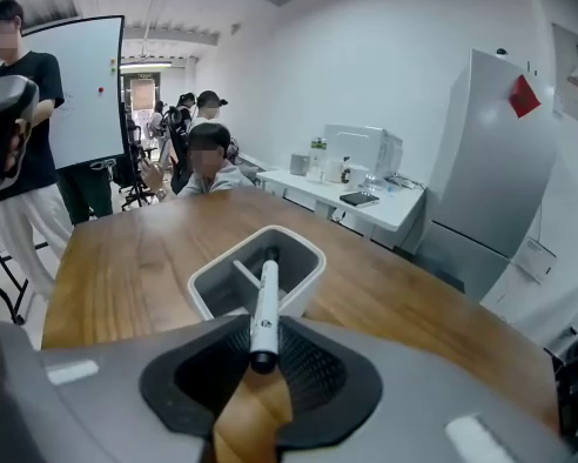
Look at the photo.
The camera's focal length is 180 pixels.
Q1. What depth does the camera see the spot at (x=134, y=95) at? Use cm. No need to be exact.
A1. 287 cm.

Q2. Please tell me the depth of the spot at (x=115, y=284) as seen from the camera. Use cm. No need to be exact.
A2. About 20 cm from the camera.

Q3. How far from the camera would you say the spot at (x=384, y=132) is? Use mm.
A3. The camera is 678 mm from the spot at (x=384, y=132).

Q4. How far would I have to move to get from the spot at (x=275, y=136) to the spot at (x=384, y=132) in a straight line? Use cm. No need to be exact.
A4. Roughly 181 cm.

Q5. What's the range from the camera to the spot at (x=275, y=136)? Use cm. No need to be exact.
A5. Close to 218 cm.

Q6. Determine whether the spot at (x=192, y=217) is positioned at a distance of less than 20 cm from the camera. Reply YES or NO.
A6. NO

